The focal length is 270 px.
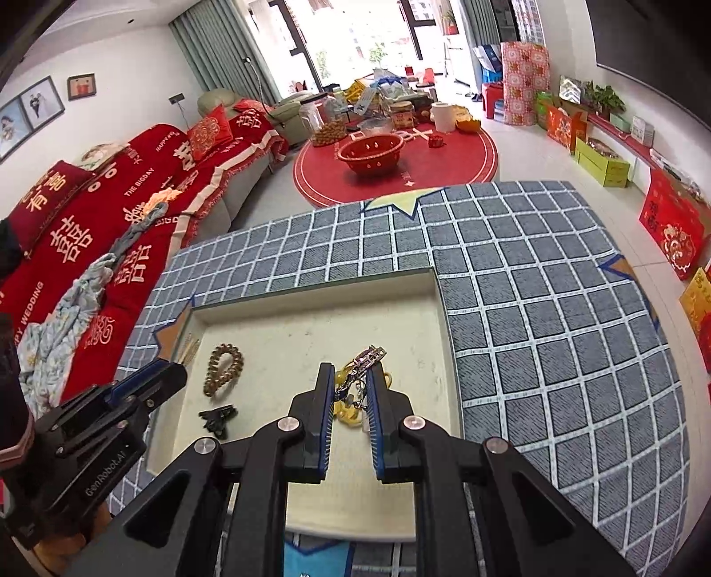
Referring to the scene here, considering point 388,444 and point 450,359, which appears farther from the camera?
point 450,359

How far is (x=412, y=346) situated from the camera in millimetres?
228

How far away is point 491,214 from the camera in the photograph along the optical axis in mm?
295

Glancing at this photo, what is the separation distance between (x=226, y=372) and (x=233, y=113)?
2578mm

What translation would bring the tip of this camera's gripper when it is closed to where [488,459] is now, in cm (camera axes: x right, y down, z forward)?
(3.5, 0.3, -7.4)

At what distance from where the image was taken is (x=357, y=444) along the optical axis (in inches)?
7.47

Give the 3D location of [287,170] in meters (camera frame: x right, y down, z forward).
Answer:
(-0.488, -1.076, 1.993)

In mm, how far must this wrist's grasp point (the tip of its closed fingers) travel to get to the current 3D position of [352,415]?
87

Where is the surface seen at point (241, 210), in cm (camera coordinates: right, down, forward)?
(-76.2, -66.5, 177.5)

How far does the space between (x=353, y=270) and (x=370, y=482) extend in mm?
216

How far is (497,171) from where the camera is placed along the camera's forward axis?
0.559m

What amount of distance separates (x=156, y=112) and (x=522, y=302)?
9.791 feet

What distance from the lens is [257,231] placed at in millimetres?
432

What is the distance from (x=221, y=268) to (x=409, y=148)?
65.7 centimetres

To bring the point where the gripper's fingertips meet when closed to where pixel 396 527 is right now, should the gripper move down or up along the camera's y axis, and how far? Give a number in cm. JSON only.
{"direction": "down", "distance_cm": 12.2}

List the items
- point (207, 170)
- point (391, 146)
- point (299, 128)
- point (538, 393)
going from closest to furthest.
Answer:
1. point (538, 393)
2. point (391, 146)
3. point (207, 170)
4. point (299, 128)

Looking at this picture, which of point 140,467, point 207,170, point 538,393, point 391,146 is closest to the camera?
point 538,393

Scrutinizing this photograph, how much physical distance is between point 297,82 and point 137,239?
12.309ft

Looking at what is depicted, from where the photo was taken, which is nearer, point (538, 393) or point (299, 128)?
point (538, 393)

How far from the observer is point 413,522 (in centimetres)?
14.2

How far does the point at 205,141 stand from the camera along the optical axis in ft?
5.327

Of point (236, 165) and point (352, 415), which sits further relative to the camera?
point (236, 165)

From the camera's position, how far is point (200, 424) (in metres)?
0.238

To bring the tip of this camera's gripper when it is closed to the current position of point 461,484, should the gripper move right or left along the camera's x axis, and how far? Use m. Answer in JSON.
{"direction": "right", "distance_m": 0.025}

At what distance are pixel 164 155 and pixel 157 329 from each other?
6.254 feet

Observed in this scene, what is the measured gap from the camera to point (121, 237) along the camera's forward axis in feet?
3.422

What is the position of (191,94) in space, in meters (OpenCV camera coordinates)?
(-1.743, -2.324, 1.984)
